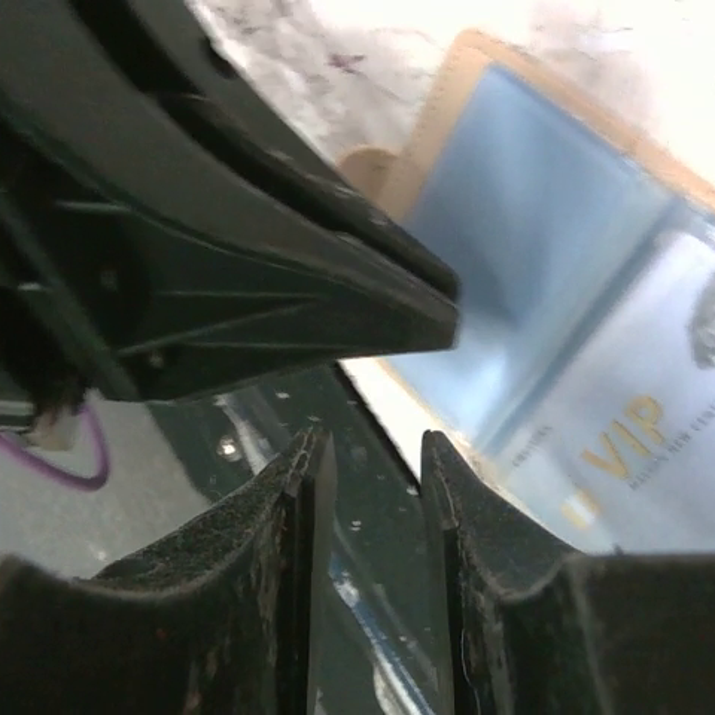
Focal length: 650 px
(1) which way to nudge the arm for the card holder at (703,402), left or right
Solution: right
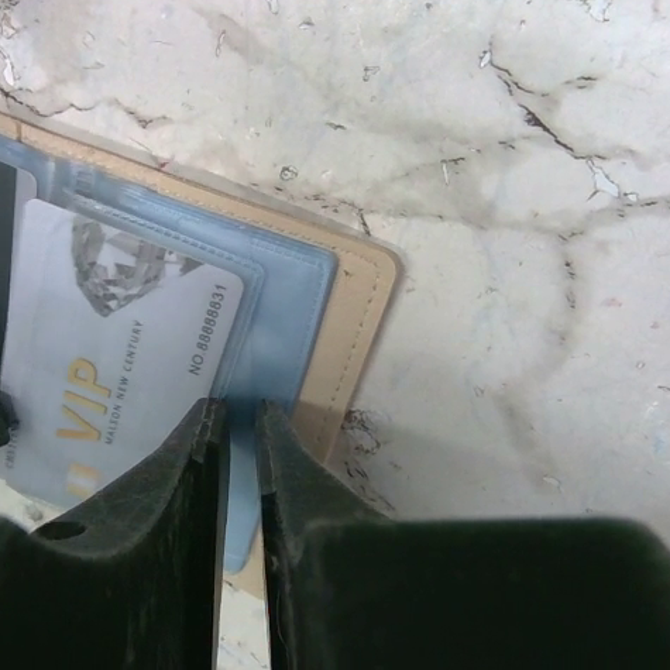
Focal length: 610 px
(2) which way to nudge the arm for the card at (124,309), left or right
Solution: left
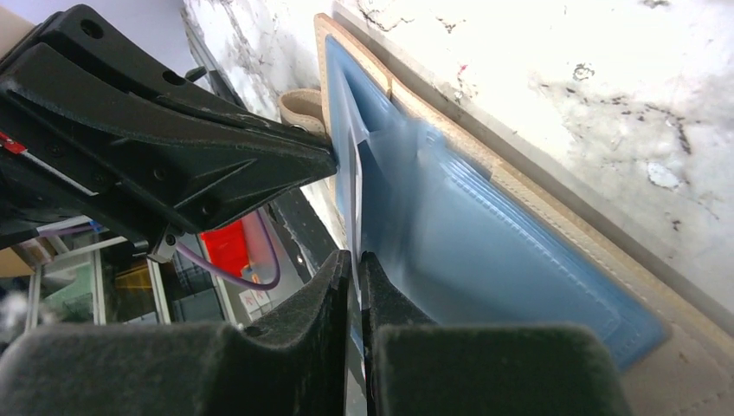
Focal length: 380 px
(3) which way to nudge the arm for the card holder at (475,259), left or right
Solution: right
